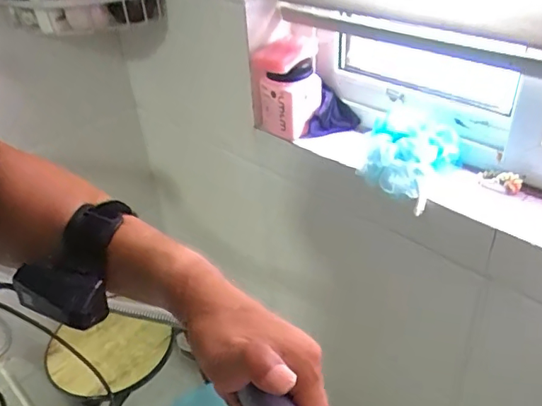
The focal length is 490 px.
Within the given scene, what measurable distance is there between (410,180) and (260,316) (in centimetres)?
38.7

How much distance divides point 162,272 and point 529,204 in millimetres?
518

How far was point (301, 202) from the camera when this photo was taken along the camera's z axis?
0.916m

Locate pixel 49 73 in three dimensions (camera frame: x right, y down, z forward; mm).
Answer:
(-550, -322, 1227)

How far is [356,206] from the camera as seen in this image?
798 millimetres

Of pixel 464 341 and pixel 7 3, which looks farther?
pixel 7 3

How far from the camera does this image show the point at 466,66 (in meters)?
0.615

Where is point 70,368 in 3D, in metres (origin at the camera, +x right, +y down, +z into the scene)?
(-0.439, 0.364, 1.083)

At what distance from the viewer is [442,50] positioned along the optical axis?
2.210ft

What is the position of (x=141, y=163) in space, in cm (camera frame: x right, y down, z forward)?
(-33.6, -10.2, 128.8)

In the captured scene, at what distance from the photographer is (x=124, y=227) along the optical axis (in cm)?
38.4

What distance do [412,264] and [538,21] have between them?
0.397 m

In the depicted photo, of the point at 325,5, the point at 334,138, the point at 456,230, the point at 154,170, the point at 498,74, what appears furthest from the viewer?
the point at 154,170

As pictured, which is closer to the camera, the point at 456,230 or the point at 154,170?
the point at 456,230

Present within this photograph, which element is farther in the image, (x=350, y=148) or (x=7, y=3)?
(x=7, y=3)

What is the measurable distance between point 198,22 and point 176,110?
24.8 cm

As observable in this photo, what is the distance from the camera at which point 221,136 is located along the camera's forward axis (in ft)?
3.411

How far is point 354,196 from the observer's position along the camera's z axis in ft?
2.584

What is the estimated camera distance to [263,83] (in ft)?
2.742

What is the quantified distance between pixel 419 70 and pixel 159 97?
25.61 inches

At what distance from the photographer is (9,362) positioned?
1.207 metres

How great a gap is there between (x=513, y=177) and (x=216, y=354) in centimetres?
51.0

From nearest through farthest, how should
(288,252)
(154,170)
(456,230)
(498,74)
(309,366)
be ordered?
(309,366)
(498,74)
(456,230)
(288,252)
(154,170)
